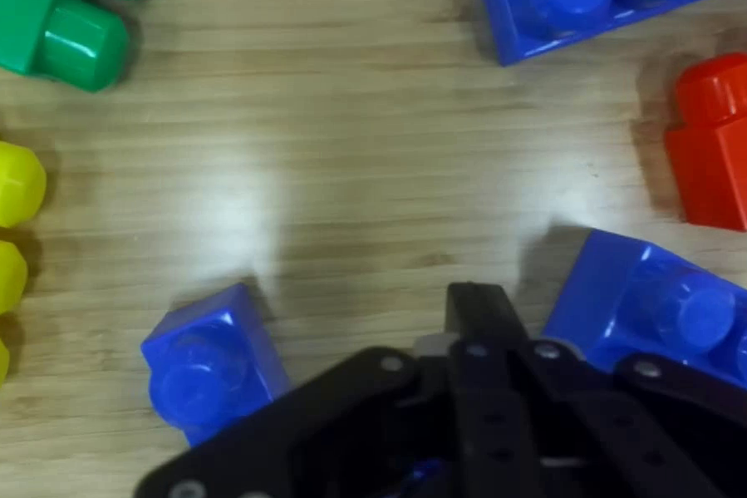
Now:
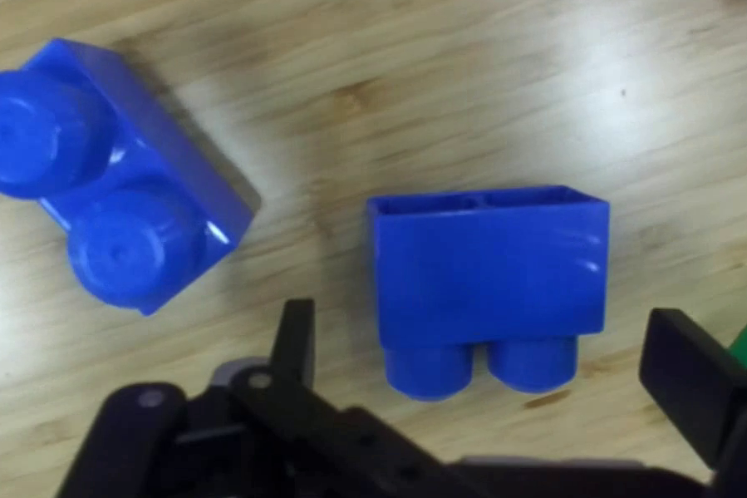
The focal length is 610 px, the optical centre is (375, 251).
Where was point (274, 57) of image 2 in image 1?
[360, 314]
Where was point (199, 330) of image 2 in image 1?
out of view
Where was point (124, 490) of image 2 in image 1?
on the gripper
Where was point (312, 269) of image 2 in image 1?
hidden
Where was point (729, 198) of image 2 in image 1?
hidden
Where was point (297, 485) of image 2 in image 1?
on the gripper
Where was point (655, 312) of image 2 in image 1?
on the gripper
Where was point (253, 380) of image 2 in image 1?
on the gripper
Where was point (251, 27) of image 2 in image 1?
[349, 290]
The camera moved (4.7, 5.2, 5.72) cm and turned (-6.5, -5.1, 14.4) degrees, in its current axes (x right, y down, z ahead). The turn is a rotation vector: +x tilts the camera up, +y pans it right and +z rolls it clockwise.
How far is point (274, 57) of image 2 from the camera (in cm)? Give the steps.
Match in image 1: (360, 314)
Lens distortion: small
Corrected for the turn = (360, 314) rotated by (6.5, 5.1, -14.4) degrees = (421, 240)
Disparity in y = 240 - 57 = 183 px
Pixels from centre = 240 - 251 = -11 px
Depth = (focal length * move down - pixels from centre * move ahead) / disparity = (610 * 5.2 - (-11) * 5.72) / 183 = (3172 - (-62.92)) / 183 = 3234.92 / 183 = 17.7 cm
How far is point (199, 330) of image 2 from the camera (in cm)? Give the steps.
Match in image 1: out of view, so can't triangulate
Depth ≈ 19.7 cm
